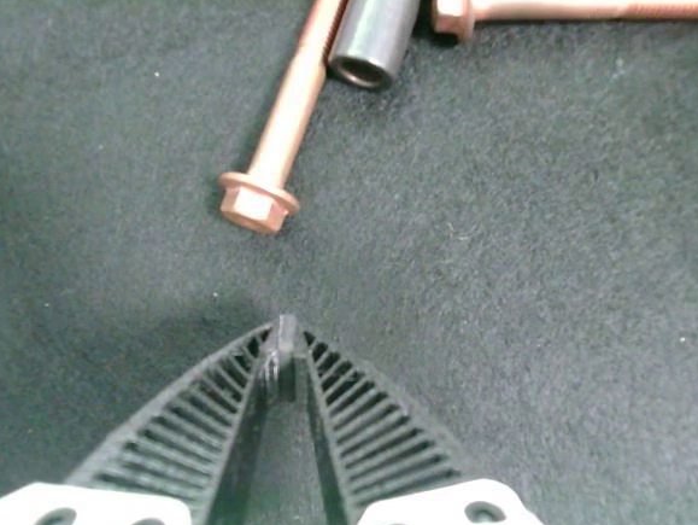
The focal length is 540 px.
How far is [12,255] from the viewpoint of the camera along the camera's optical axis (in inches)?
5.87

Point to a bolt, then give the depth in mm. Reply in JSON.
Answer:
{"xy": [285, 123], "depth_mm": 136}

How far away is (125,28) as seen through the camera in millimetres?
155

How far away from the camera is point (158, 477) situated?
3.23 inches

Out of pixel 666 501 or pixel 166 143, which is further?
pixel 166 143

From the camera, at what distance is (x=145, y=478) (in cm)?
8.0

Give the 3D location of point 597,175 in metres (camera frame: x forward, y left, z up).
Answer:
(0.136, -0.061, 0.021)

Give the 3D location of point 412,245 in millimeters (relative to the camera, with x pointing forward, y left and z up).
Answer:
(139, -16, 4)

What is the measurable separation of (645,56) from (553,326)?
0.072 metres

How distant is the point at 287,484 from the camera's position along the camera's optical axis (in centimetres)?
13.3

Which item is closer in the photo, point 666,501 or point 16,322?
point 666,501

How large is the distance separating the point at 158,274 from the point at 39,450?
5.5 centimetres

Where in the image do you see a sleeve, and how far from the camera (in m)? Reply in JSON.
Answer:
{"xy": [373, 34], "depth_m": 0.133}

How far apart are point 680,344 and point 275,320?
0.095 meters

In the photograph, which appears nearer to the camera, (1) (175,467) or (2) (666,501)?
(1) (175,467)

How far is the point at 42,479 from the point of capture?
13.9cm

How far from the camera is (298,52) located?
141mm

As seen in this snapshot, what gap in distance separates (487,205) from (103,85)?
0.365ft

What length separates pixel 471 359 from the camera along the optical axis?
0.133m
